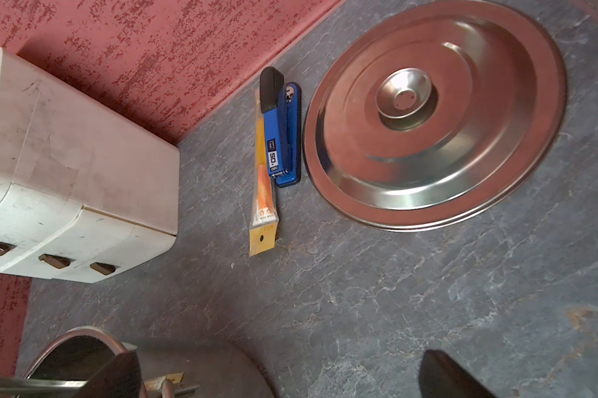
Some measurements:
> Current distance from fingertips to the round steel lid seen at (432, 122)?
roughly 11.6 inches
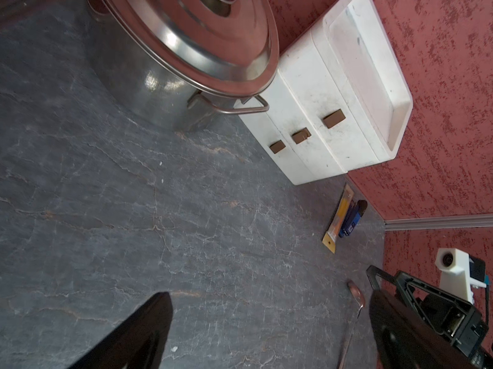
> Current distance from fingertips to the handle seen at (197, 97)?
roughly 10.0 inches
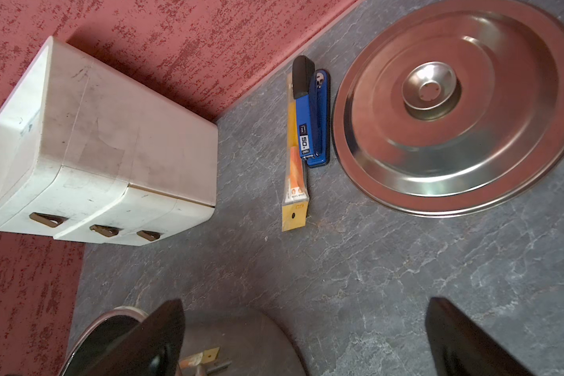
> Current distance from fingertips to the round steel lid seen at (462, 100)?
roughly 11.1 inches
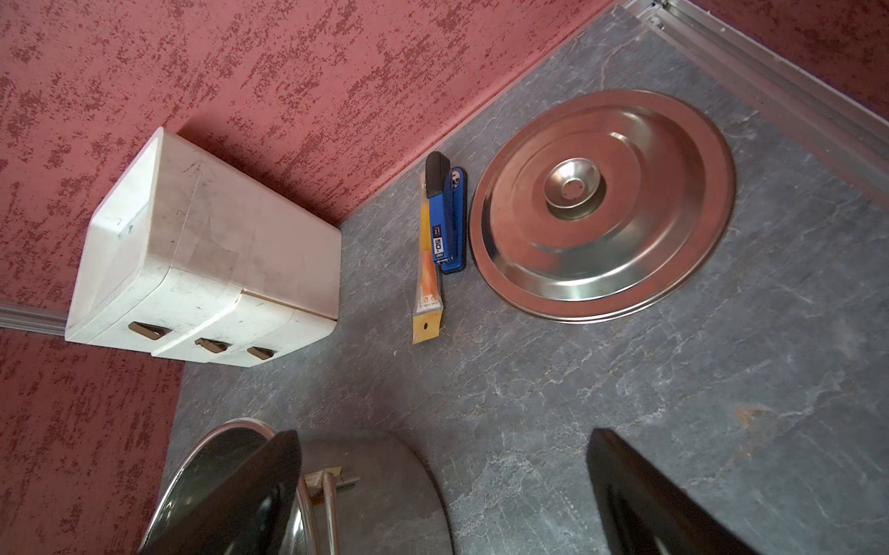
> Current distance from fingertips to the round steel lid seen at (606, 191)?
roughly 12.1 inches
